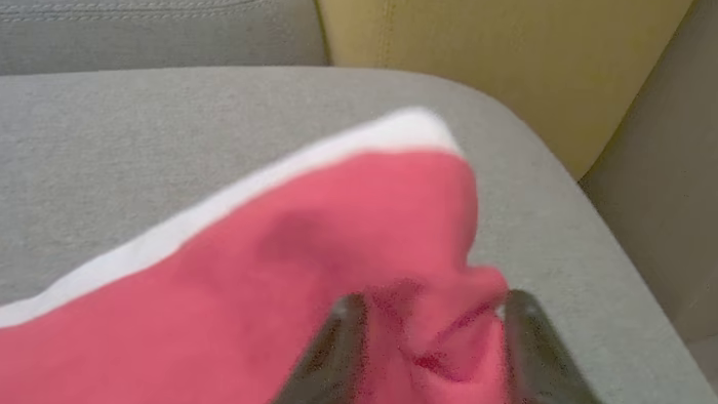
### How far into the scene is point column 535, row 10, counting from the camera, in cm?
Depth: 38.5 centimetres.

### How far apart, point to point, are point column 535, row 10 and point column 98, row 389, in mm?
The distance is about 374 millimetres.

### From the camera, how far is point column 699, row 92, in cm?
I'd estimate 45.0 centimetres.

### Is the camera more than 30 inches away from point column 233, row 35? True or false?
false

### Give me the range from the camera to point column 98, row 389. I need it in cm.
Looks like 13.4 centimetres.

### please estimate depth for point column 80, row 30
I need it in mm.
It's about 390 millimetres away.

